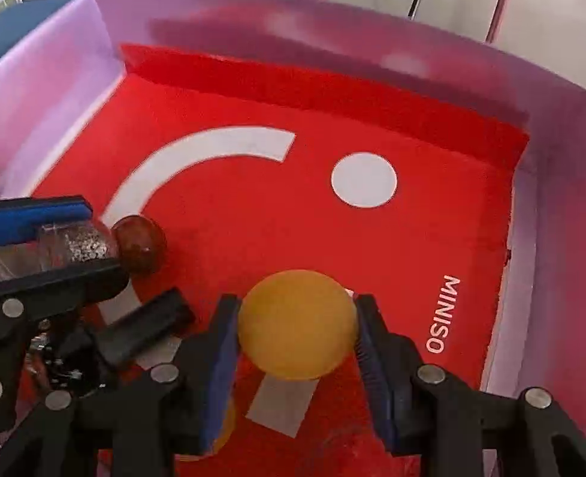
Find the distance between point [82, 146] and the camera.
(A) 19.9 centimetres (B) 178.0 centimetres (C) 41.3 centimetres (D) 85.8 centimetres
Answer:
A
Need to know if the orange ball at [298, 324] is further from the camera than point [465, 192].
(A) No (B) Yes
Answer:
A
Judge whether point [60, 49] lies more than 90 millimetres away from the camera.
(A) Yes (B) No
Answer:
A
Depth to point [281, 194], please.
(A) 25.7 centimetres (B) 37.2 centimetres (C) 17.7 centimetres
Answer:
C
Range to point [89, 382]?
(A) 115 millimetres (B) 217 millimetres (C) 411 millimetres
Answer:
A
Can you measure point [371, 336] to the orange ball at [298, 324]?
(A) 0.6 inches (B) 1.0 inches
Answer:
B
